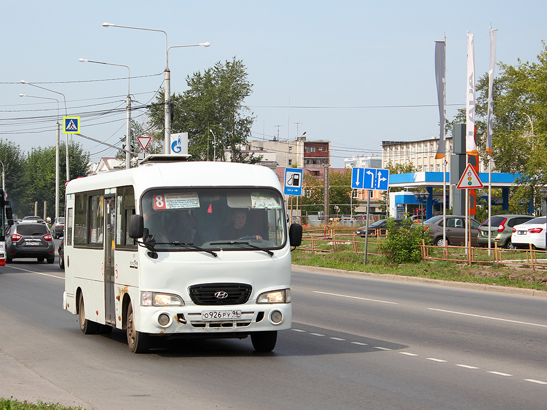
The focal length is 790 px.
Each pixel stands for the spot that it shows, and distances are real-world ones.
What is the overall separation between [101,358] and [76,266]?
3200 mm

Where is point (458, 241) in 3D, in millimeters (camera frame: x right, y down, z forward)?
(8466, 1656, 36627)

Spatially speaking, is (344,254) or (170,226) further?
(344,254)

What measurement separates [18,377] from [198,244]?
104 inches

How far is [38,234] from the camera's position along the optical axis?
3231 cm

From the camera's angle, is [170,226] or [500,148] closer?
[170,226]

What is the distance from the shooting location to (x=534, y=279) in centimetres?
2193

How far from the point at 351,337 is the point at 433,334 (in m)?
1.37

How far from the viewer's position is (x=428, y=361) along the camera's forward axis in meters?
9.84

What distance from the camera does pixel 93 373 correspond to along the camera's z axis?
346 inches

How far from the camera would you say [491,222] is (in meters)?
32.3

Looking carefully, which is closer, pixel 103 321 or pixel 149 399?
pixel 149 399

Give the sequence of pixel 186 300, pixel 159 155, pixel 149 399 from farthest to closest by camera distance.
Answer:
pixel 159 155 → pixel 186 300 → pixel 149 399

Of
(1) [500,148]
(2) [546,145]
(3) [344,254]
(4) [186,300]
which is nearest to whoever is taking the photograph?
(4) [186,300]

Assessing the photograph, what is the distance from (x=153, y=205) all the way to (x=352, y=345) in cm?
350

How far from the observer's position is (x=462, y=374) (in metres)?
8.96

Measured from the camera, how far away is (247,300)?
31.6 feet

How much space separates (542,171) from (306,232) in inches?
623

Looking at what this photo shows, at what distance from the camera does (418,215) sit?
74755 millimetres

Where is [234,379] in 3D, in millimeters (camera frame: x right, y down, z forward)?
(-414, 1867, 8428)

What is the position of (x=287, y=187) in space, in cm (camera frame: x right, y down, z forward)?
(56, -67, 3122)

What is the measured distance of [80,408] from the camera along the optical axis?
656 cm

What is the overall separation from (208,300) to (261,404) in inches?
99.4
